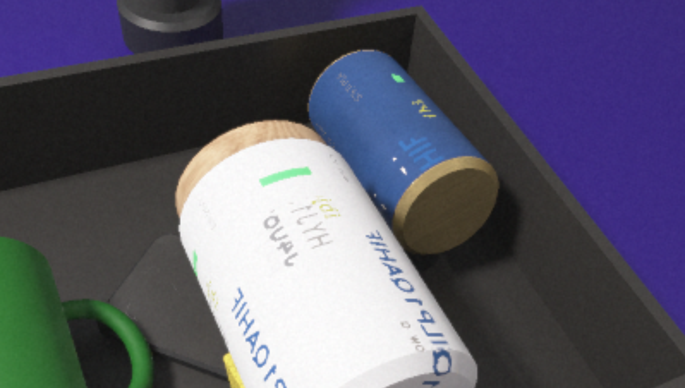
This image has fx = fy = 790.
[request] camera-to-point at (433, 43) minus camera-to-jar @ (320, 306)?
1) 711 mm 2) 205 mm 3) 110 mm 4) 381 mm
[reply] 2)
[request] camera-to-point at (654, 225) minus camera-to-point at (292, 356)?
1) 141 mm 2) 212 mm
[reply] 2)
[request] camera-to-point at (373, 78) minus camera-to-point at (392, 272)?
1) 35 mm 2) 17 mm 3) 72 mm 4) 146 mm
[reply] 4)
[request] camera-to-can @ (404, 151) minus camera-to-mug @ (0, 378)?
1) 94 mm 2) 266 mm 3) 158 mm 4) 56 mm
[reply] 1)
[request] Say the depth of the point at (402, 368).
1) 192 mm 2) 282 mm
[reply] 2)
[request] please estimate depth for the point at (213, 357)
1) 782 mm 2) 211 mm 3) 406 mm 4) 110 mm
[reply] 3)
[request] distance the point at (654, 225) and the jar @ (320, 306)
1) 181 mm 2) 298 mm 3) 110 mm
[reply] 2)
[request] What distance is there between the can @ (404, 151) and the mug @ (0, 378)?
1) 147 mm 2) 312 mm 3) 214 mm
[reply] 3)
